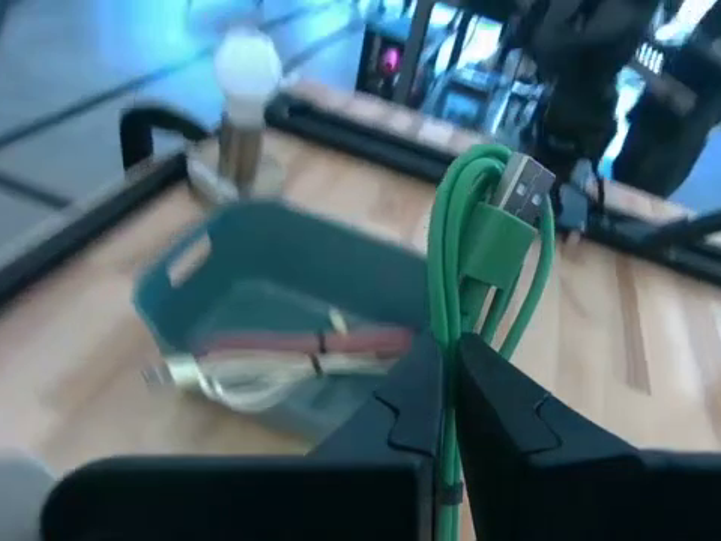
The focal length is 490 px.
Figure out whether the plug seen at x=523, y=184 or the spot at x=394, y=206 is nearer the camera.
plug seen at x=523, y=184
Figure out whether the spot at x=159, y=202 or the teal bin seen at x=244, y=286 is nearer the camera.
teal bin seen at x=244, y=286
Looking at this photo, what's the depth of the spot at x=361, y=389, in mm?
359
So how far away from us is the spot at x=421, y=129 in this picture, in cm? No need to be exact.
69
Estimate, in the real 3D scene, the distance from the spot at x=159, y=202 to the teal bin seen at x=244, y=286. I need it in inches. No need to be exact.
6
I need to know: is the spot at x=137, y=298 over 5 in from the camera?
yes
